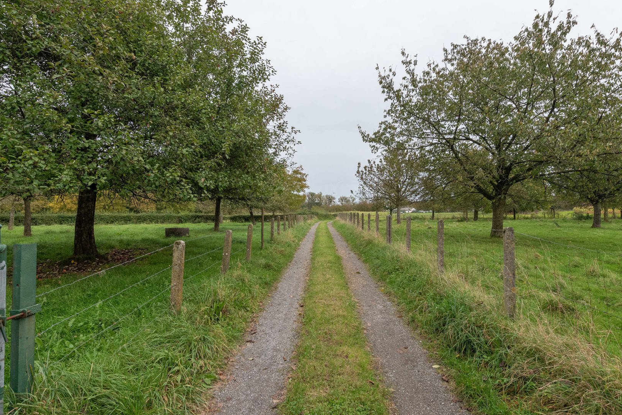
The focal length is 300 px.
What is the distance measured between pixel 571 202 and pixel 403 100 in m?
12.2

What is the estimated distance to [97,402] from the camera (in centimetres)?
301

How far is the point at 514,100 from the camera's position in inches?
568

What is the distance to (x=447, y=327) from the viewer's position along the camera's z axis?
4731 millimetres

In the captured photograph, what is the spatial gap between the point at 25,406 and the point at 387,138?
16667 millimetres

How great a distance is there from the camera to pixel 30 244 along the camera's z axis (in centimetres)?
264

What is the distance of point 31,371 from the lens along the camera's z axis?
9.31ft

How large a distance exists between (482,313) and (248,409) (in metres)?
3.67

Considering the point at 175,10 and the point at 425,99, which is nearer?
the point at 175,10

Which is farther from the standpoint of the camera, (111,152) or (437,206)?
(437,206)

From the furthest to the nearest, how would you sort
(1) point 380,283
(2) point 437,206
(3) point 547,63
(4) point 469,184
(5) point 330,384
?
1. (2) point 437,206
2. (4) point 469,184
3. (3) point 547,63
4. (1) point 380,283
5. (5) point 330,384

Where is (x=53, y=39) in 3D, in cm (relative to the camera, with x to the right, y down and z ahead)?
(-655, -429, 809)

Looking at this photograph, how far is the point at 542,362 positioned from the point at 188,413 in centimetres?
406

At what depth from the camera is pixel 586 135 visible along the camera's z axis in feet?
37.7

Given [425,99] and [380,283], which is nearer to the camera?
[380,283]

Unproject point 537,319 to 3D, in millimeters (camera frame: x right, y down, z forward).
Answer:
(3153, 1548, 3993)

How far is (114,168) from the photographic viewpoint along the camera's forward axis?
764 centimetres

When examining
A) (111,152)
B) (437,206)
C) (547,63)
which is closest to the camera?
(111,152)

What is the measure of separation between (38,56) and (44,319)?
7304mm

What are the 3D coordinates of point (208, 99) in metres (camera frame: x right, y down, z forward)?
(-3.14, -3.35, 9.54)

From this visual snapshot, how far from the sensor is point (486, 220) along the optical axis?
3735 cm

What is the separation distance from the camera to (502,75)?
1371 cm

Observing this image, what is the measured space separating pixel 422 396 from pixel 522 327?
1700 millimetres
